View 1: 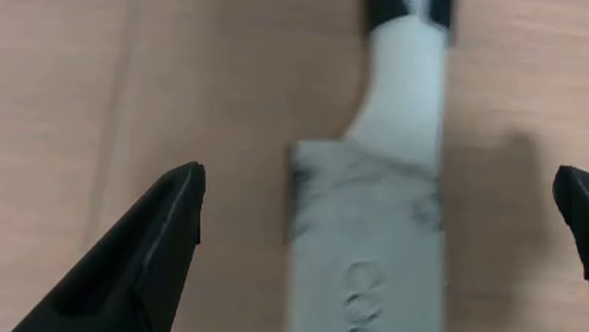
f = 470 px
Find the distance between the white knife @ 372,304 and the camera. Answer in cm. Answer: 13.0 cm
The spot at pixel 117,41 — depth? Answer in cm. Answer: 17.8 cm
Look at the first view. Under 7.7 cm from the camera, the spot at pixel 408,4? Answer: no
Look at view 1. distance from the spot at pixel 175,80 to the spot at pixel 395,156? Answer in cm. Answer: 8.3 cm
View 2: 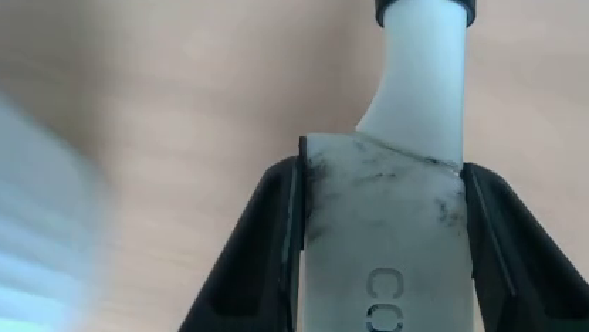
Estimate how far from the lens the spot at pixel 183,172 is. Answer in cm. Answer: 33.9 cm
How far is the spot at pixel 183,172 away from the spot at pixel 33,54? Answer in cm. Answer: 16.9 cm
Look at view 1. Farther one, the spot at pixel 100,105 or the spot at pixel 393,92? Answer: the spot at pixel 100,105
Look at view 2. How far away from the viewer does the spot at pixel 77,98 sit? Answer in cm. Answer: 37.4 cm
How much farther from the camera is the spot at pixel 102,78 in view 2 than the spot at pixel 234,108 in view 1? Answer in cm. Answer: 21.5 cm
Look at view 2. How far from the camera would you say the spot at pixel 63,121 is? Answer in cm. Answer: 36.5 cm
